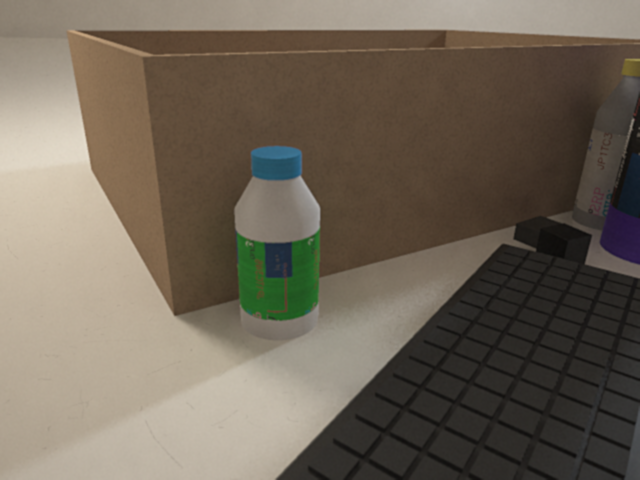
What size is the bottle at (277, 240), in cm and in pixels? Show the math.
Actual size: about 12.2 cm
Edge pixels: (277, 146), (277, 339)
Size in the image = 339 - 146 = 193 px
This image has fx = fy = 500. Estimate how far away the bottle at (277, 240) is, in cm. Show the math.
Distance from the camera = focal length * actual size / size in the image = 500 * 12.2 / 193 = 31.6 cm
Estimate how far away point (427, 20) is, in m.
3.400
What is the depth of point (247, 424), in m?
0.258
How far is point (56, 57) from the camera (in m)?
2.171
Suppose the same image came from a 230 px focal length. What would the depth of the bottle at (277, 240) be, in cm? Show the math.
Distance from the camera = focal length * actual size / size in the image = 230 * 12.2 / 193 = 14.5 cm
